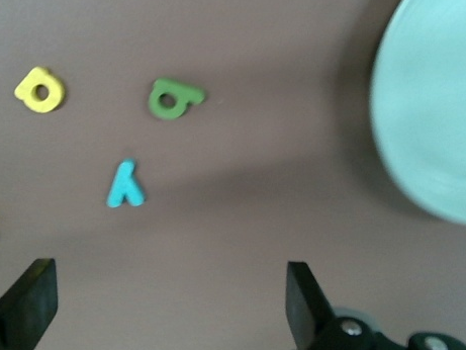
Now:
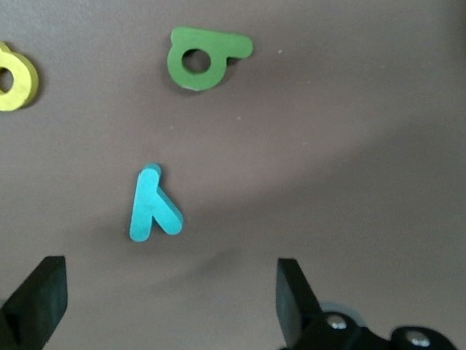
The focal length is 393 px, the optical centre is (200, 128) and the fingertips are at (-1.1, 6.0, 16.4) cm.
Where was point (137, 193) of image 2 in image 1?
[117, 176]
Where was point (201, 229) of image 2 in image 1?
[155, 204]
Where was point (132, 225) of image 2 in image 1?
[110, 196]
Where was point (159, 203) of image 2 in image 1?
[130, 185]
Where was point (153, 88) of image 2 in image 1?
[137, 111]
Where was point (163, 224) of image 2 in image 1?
[131, 199]
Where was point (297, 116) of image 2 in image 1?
[226, 143]
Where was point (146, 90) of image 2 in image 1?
[132, 112]
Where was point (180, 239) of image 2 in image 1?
[140, 209]
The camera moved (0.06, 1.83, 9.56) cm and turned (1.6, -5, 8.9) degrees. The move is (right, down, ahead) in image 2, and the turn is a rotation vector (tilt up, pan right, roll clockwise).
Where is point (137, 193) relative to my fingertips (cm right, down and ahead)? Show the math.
Match in image 1: (117, 176)
Lens distortion: small
Without the rotation = (117, 176) rotated by (-1.6, 5, -8.9) degrees = (161, 196)
Parallax in x = 161 - 137 = 24 px
Pixels from centre = 161 - 200 = -39 px
Depth = (focal length * move right - pixels from centre * move ahead) / parallax = (393 * 0.06 - (-39) * 9.56) / 24 = (23.58 - (-372.84)) / 24 = 396.42 / 24 = 16.5 cm
Right of the camera = (x - centre x) * depth / focal length = (137 - 200) * 16.5 / 393 = -2.6 cm
Down from the camera = (y - centre y) * depth / focal length = (193 - 128) * 16.5 / 393 = 2.7 cm
Offset = (right, down, depth) - fingertips = (-2.6, 2.7, 16.5) - (-1.1, 6.0, 16.4) = (-1.5, -3.3, 0.1) cm
Between the fingers? no
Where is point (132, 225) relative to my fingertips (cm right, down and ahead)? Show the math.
Match in image 1: (110, 196)
Lens distortion: small
Without the rotation = (110, 196) rotated by (-1.6, 5, -8.9) degrees = (157, 217)
Parallax in x = 157 - 132 = 25 px
Pixels from centre = 157 - 200 = -43 px
Depth = (focal length * move right - pixels from centre * move ahead) / parallax = (393 * 0.06 - (-43) * 9.56) / 25 = (23.58 - (-411.08)) / 25 = 434.66 / 25 = 17.4 cm
Right of the camera = (x - centre x) * depth / focal length = (132 - 200) * 17.4 / 393 = -3.0 cm
Down from the camera = (y - centre y) * depth / focal length = (225 - 128) * 17.4 / 393 = 4.3 cm
Offset = (right, down, depth) - fingertips = (-3.0, 4.3, 17.4) - (-1.1, 6.0, 16.4) = (-1.9, -1.7, 1.0) cm
Between the fingers? maybe
